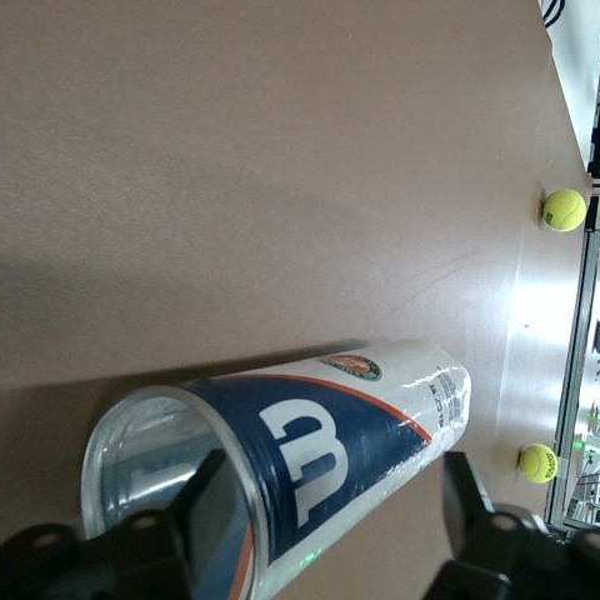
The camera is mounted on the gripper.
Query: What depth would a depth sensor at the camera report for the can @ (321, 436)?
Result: about 16.5 centimeters
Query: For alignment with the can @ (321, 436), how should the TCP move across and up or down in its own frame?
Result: left: 0.6 centimeters; up: 1.7 centimeters
